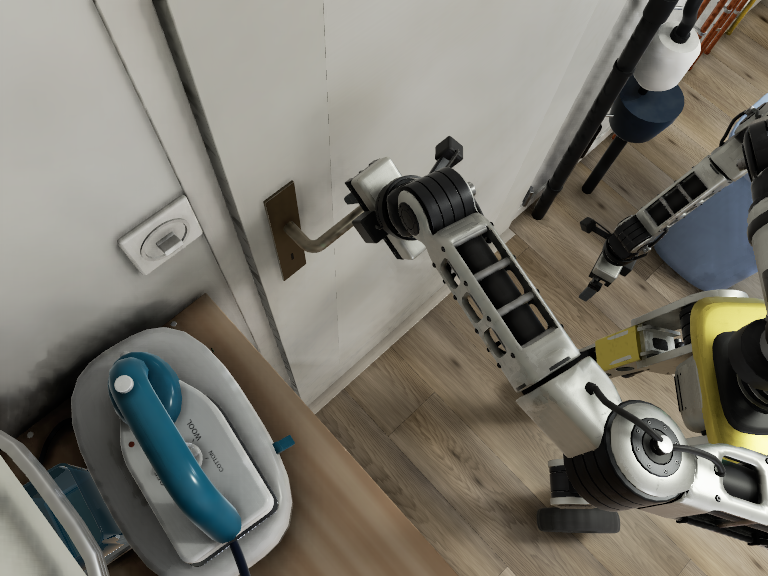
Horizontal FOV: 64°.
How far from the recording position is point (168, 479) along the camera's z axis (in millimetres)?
535

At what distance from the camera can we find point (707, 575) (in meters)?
1.695

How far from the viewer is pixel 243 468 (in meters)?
0.619

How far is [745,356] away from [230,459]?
0.649 m

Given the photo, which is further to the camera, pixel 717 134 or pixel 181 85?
pixel 717 134

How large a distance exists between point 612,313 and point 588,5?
1.144 m

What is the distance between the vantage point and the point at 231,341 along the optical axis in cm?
80.8

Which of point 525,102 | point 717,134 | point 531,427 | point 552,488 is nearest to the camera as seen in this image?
point 525,102

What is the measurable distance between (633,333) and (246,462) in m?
0.834

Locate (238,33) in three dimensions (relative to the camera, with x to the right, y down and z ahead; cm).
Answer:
(-11.8, -20.6, 50.0)

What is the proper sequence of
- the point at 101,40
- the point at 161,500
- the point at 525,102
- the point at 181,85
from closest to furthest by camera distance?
1. the point at 101,40
2. the point at 181,85
3. the point at 161,500
4. the point at 525,102

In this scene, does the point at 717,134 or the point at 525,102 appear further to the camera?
the point at 717,134

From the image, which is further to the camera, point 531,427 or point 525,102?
point 531,427

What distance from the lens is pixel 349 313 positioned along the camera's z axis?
1.378m

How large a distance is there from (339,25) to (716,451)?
51.7cm

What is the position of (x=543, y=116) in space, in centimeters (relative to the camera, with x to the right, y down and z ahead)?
(34.9, -37.5, 135.4)

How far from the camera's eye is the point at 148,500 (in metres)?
0.605

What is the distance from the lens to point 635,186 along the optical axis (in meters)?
2.153

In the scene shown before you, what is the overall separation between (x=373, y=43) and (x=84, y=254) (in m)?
0.362

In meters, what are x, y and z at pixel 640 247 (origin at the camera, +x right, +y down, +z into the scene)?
(0.497, -0.079, 1.201)

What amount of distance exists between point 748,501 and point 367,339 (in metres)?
1.241

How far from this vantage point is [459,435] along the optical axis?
5.904ft

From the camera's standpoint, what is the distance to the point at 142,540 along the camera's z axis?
0.632 metres
